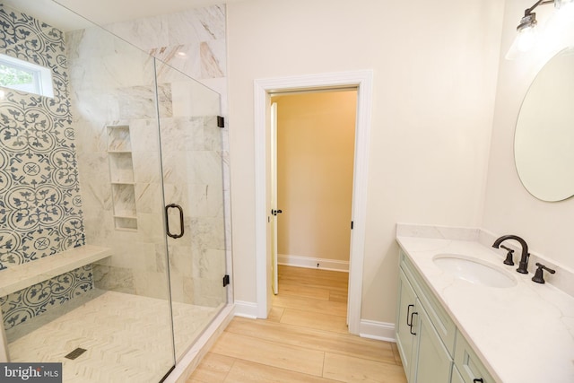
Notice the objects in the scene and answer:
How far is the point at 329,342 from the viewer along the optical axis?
181cm

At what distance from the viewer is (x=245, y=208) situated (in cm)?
201

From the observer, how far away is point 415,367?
1.23 m

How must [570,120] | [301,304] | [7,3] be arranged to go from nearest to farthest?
[570,120], [7,3], [301,304]

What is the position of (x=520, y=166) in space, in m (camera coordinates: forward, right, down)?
(1.27, 1.38, -0.15)

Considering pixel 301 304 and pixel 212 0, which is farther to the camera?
pixel 301 304

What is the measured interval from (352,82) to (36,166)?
2.36 meters

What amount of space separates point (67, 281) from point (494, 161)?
3.40 m

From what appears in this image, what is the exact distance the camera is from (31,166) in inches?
57.9

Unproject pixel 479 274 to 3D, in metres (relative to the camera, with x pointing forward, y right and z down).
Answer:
(1.32, 1.18, 0.51)

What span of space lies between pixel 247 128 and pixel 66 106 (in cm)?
138

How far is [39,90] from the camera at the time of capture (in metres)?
1.49

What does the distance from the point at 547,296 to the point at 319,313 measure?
165 centimetres

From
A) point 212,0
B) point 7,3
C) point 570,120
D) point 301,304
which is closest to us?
point 570,120

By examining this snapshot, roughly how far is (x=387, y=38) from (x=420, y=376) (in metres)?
2.19

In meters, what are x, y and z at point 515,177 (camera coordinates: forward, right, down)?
(1.32, 1.40, -0.09)

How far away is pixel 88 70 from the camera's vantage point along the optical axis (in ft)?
5.87

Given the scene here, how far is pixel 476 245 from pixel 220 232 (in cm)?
208

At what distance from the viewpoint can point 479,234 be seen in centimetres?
162

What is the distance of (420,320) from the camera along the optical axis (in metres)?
1.21

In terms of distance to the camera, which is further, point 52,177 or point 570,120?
point 52,177

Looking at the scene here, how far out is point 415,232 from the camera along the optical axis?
170 cm

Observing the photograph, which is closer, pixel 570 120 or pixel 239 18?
pixel 570 120
